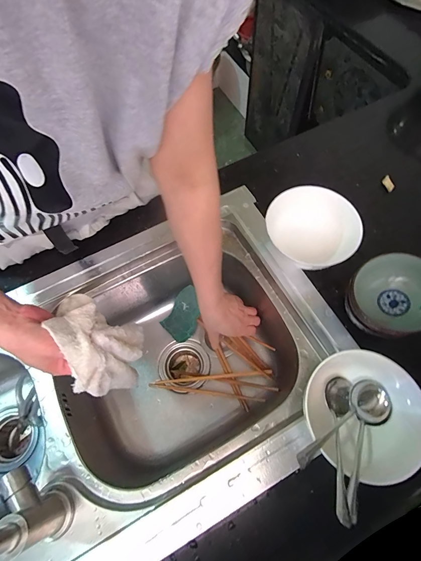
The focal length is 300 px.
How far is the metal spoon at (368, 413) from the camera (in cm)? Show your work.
Opposite edges: (360, 381), (354, 525)
Physical span across the line of sight ≈ 17.6 cm
Span in the image = √((360 - 354)² + (525 - 381)²) = 144 px
Depth = focal length × physical span / span in the image = 300 × 17.6 / 144 = 36.7 cm
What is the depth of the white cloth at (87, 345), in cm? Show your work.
Opposite edges: (91, 298), (91, 395)
Physical span across the line of sight ≈ 14.3 cm
Span in the image = 395 - 298 = 97 px
Depth = focal length × physical span / span in the image = 300 × 14.3 / 97 = 44.2 cm
